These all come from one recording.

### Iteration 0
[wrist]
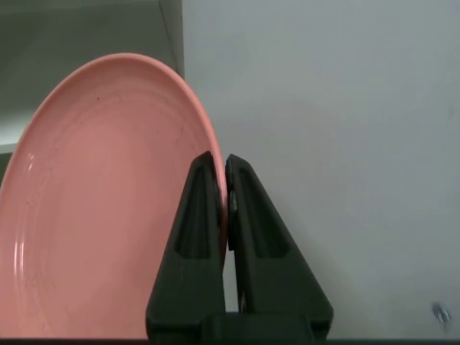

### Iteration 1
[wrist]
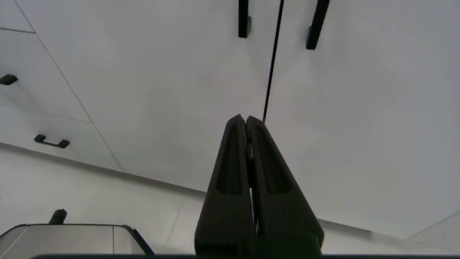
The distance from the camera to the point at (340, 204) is 49.6 centimetres.
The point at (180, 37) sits 27.6 centimetres from the camera.
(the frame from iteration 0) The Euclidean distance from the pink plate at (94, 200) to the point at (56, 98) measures 6.6 centimetres.
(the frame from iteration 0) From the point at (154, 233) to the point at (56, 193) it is 8.0 centimetres.
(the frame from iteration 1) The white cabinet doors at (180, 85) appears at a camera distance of 34.0 centimetres.
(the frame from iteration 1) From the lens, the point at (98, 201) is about 72.7 centimetres away.
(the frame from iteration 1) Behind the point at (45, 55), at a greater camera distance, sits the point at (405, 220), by 11.4 centimetres.
